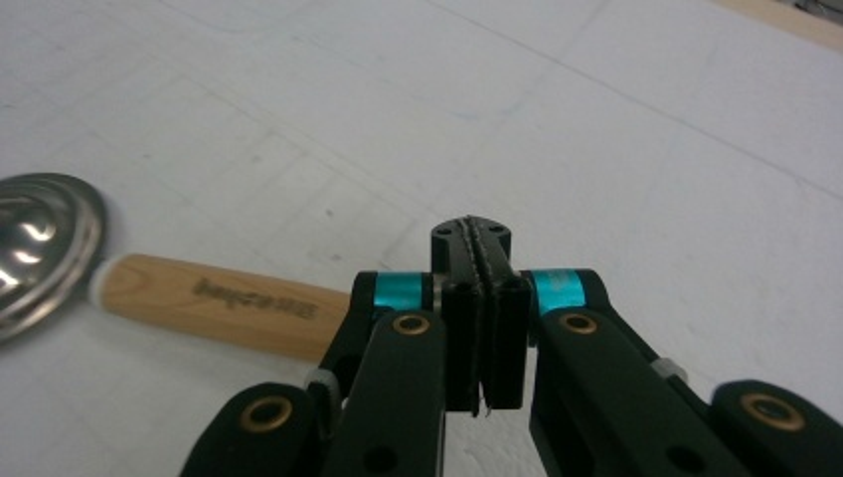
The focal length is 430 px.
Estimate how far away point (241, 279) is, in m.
0.134
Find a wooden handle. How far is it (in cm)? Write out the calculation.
Pixel: (265, 313)
Opposite edges: (211, 337), (225, 269)
Apparent span = sqrt((225 - 211)**2 + (337 - 269)**2) = 69 px
True span ~ 2.1 cm
Distance from the camera = focal length * true span / apparent span = 430 * 2.1 / 69 = 13.1 cm
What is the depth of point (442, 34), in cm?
22.8
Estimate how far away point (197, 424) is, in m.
0.125
